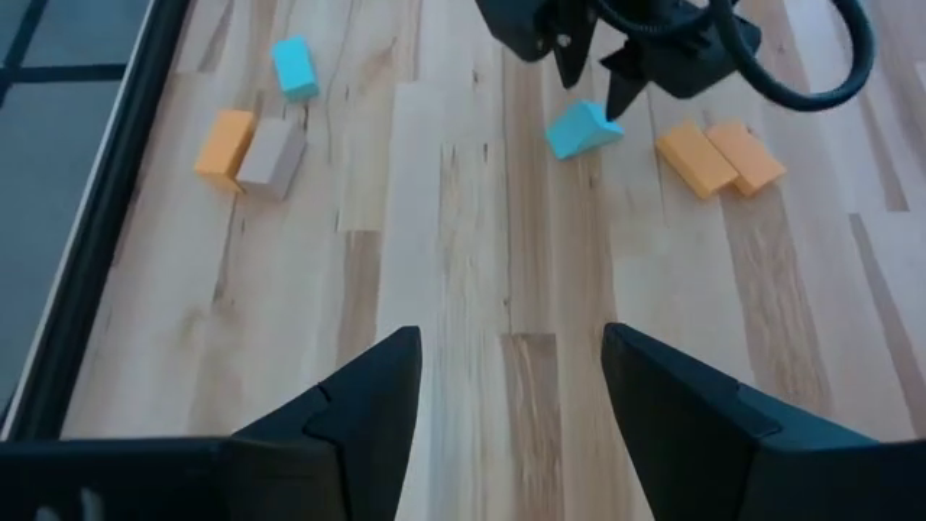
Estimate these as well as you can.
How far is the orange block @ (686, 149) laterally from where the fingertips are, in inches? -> Right 6.3 inches
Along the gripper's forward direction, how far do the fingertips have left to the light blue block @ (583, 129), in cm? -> Approximately 28.8 centimeters
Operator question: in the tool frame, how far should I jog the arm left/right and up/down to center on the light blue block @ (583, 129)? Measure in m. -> Right 0.080 meters / up 0.030 meters
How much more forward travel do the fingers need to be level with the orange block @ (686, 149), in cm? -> Approximately 27.6 centimeters
